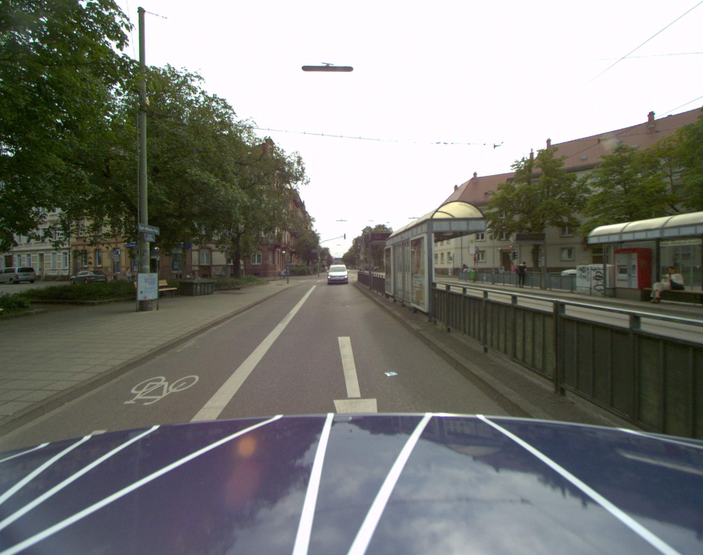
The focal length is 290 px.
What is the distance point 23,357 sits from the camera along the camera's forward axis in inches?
192

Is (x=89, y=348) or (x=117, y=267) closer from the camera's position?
(x=89, y=348)

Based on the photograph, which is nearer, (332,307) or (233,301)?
(332,307)

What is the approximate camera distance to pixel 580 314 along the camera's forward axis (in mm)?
10019

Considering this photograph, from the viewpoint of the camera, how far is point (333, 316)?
31.9 feet

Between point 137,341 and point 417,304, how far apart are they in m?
6.64

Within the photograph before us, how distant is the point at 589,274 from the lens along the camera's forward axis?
13842 mm

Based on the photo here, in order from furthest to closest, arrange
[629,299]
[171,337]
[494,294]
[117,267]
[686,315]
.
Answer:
[117,267]
[494,294]
[629,299]
[686,315]
[171,337]

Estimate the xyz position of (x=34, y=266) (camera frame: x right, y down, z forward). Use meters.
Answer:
(-43.59, -1.49, 36.73)

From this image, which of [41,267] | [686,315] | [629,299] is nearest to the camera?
[686,315]

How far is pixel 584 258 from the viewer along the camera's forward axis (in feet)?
124

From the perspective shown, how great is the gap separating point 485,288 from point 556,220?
1936 cm

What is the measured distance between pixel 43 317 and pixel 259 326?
6.54m

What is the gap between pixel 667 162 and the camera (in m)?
27.6

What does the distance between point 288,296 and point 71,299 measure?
9619 millimetres

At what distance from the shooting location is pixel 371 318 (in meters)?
9.24

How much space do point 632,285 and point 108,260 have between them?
43.9m

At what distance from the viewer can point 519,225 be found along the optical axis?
34648 mm

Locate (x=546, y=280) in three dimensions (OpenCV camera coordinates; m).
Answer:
(10.76, 0.12, 17.08)

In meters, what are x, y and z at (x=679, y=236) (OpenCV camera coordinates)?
(9.88, -1.25, 9.54)

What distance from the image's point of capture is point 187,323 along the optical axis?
813 cm

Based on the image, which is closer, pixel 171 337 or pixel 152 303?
pixel 171 337

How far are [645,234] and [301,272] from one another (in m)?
38.8
